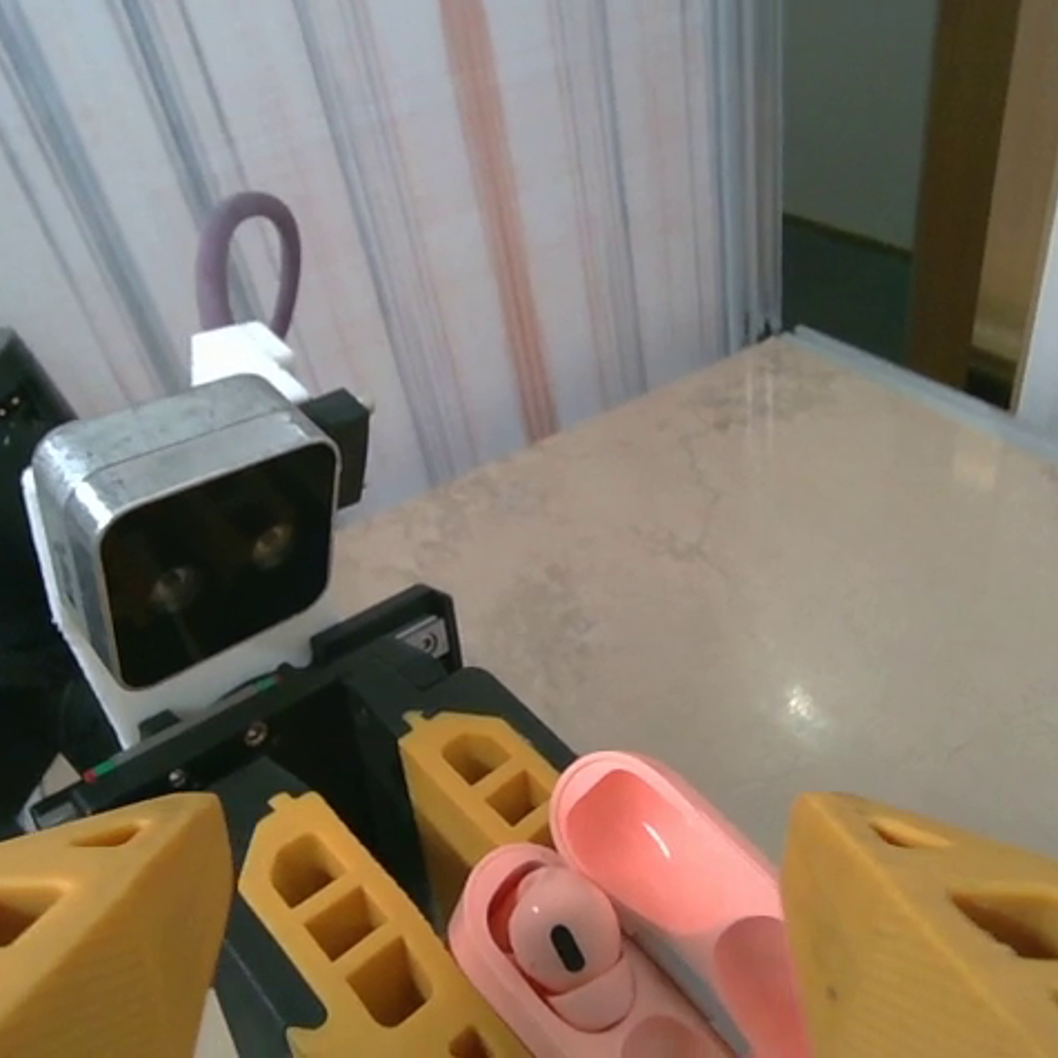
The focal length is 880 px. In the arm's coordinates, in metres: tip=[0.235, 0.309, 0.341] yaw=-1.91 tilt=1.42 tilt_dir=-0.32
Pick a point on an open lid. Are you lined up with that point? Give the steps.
Open lid: pixel (665, 854)
Where the gripper would land, going straight down: (558, 1020)
Offset right in the picture ≈ 0.017 m
Offset up in the picture ≈ 0.021 m
Picture right, in the arm's axes = (cos(yaw), sin(yaw)) = (cos(-1.91), sin(-1.91)) = (-0.333, -0.943)
Picture up, in the arm's axes = (-sin(yaw), cos(yaw)) = (0.943, -0.333)
Move = offset right × picture right + offset up × picture up = 0.017 × (-0.333, -0.943) + 0.021 × (0.943, -0.333) = (0.014, -0.023) m
New position = tip + move = (0.235, 0.309) + (0.014, -0.023) = (0.249, 0.286) m
Distance to move = √(0.014² + (-0.023)²) = 0.027 m
Lined up (within 0.02 m)? 0.027 ≥ 0.02, so no
